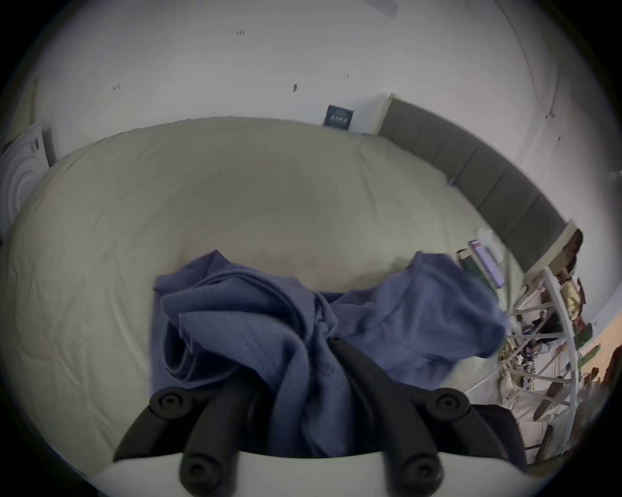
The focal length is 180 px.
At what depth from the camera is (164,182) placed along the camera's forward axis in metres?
0.249

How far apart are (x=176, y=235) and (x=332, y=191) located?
256mm

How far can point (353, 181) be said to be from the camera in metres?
0.359

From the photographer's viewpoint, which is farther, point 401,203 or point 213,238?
point 401,203

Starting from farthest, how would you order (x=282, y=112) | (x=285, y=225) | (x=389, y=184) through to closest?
(x=282, y=112) > (x=389, y=184) > (x=285, y=225)

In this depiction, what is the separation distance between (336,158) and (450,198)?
1.293 ft

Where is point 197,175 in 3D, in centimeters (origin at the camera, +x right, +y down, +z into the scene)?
(-20.5, -13.3, 27.5)

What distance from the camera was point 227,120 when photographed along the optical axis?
0.621 m

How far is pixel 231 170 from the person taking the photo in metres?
0.303

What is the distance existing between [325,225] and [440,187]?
530mm

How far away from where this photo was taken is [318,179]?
0.333m

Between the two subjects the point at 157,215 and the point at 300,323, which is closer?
the point at 300,323

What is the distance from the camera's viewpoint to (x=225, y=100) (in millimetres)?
658

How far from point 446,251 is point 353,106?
103.3 centimetres

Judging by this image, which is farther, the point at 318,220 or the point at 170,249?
the point at 318,220

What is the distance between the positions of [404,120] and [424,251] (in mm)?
1027

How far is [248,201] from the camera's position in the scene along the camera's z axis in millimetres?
251

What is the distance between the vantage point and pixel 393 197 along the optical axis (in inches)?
13.94

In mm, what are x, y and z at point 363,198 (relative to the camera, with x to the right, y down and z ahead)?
(96, -94, 323)

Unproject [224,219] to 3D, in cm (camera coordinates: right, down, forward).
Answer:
(-11.1, -3.8, 21.7)

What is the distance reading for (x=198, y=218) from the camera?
0.209 m

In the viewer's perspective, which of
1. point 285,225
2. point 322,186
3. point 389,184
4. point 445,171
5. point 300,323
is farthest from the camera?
point 445,171

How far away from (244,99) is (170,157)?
2.161ft
